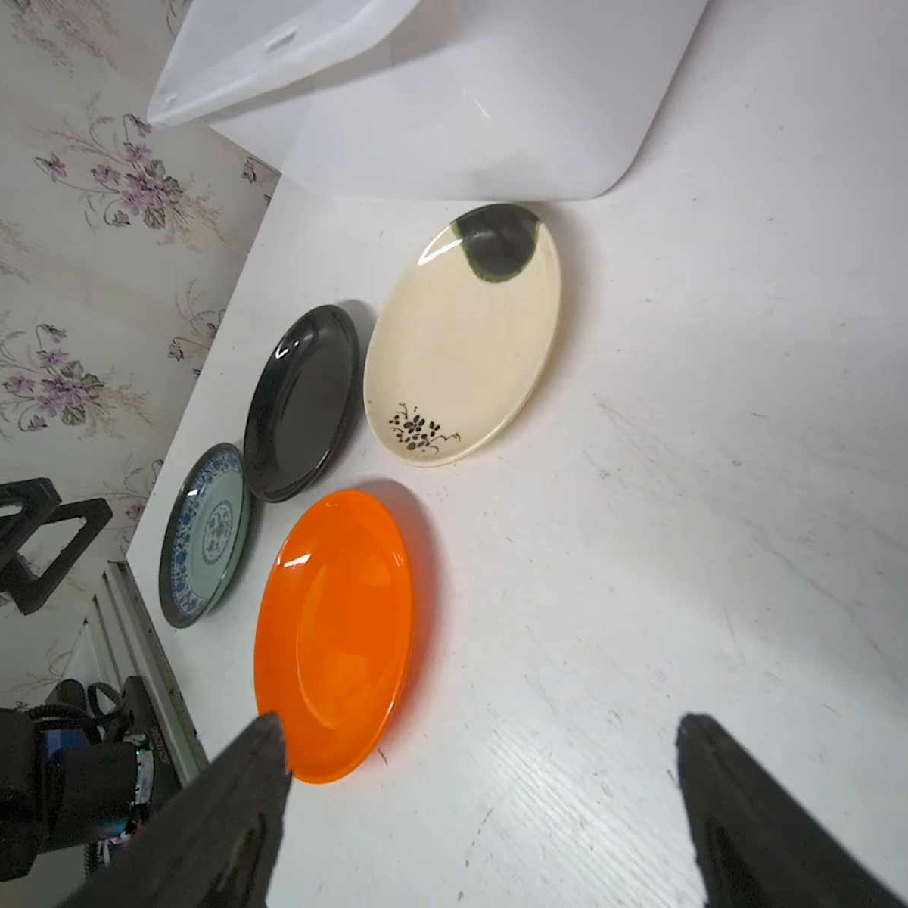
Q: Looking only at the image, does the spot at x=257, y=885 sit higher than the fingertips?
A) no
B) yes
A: A) no
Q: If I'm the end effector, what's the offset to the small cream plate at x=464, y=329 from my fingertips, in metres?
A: left by 0.004 meters, up by 0.009 meters, forward by 0.247 meters
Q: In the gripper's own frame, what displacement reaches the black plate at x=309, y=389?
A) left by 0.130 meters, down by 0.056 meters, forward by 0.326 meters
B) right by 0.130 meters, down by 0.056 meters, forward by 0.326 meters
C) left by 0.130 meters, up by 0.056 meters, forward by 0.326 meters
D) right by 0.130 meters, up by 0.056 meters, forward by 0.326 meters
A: A) left by 0.130 meters, down by 0.056 meters, forward by 0.326 meters
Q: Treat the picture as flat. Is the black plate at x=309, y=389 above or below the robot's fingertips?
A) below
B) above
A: B) above
